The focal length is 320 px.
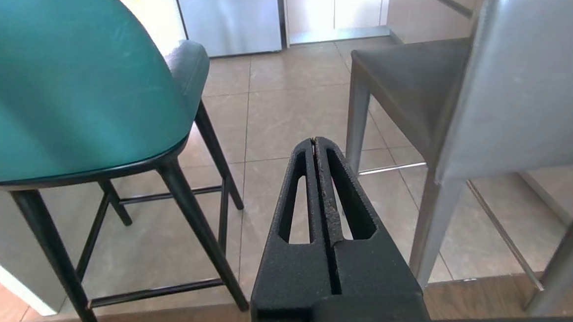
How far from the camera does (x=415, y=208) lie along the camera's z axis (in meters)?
1.10

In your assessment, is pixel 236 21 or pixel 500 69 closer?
pixel 500 69

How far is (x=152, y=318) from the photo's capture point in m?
0.88

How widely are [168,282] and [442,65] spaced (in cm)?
93.6

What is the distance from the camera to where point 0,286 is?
3.247 ft

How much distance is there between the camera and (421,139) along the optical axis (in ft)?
1.60

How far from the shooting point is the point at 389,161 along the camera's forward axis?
1.29 meters

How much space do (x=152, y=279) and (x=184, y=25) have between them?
66.42 inches

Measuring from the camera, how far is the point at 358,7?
7.021ft

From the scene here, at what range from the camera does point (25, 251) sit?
817mm

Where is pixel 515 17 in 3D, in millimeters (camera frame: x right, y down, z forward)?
(229, -144, 309)

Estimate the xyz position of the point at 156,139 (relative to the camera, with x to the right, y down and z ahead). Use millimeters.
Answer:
(-206, -34, 505)

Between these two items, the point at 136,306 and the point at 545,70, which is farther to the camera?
the point at 136,306

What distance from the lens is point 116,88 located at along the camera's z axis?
1.350 feet

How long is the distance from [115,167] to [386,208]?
884 millimetres

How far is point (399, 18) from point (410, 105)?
1742mm

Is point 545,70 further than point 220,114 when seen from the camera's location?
No

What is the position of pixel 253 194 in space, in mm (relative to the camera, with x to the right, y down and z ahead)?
(-124, 127, 1217)

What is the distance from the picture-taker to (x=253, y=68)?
2.05 m

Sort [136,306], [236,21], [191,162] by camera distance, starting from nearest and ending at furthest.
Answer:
[136,306] < [191,162] < [236,21]

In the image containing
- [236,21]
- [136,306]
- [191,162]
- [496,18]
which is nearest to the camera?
[496,18]

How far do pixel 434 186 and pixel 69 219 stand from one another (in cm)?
104.5

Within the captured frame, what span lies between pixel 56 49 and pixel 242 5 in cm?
186.1
